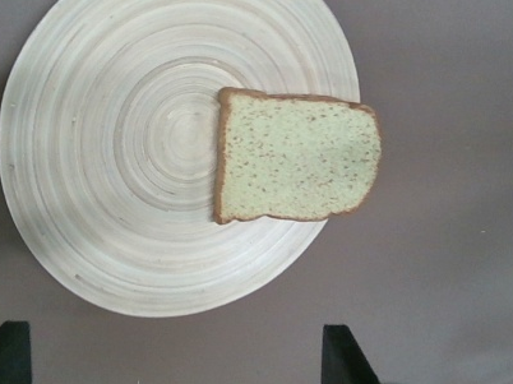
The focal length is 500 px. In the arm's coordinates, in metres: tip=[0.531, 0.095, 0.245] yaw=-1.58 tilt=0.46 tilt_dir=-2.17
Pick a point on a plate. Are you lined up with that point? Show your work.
Plate: pixel (107, 128)
Where the gripper would land: (75, 138)
Gap right in the picture ≈ 0.026 m
Gap up in the picture ≈ 0.002 m
Picture right, in the arm's axes = (cos(yaw), sin(yaw)) = (cos(-1.58), sin(-1.58)) = (-0.009, -1.000)
Picture up, in the arm's axes = (-sin(yaw), cos(yaw)) = (1.000, -0.009)
Move = gap right * picture right + gap up * picture up = 0.026 * (-0.009, -1.000) + 0.002 * (1.000, -0.009) = (0.002, -0.026) m
Target = tip + move = (0.531, 0.095) + (0.002, -0.026) = (0.533, 0.069) m
Length of the move = sqrt(0.002^2 + (-0.026)^2) = 0.026 m
Lined up (within 0.02 m)? 0.026 >= 0.02, so no
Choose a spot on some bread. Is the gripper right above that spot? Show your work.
Bread: pixel (297, 155)
Where the gripper would land: (75, 138)
Gap right in the picture ≈ 0.177 m
Gap up in the picture ≈ -0.033 m
Picture right, in the arm's axes = (cos(yaw), sin(yaw)) = (cos(-1.58), sin(-1.58)) = (-0.009, -1.000)
Picture up, in the arm's axes = (-sin(yaw), cos(yaw)) = (1.000, -0.009)
Move = gap right * picture right + gap up * picture up = 0.177 * (-0.009, -1.000) + (-0.033) * (1.000, -0.009) = (-0.035, -0.177) m
Target = tip + move = (0.531, 0.095) + (-0.035, -0.177) = (0.496, -0.082) m
Length of the move = sqrt((-0.035)^2 + (-0.177)^2) = 0.180 m
Lined up (within 0.02 m)? 0.180 >= 0.02, so no
